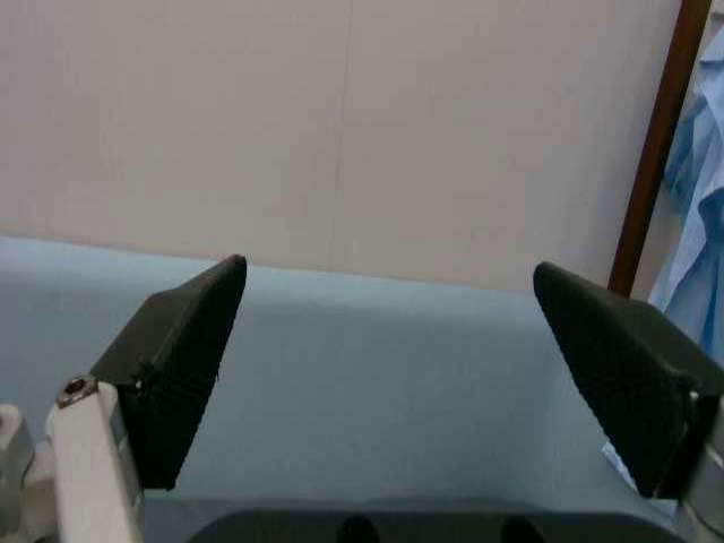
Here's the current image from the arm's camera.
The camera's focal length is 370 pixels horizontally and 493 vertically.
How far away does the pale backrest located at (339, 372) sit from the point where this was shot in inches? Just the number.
31.7
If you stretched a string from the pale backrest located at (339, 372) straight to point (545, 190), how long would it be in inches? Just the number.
22.7
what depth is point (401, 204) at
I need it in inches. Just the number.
32.3
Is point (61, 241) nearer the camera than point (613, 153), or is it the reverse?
point (61, 241)
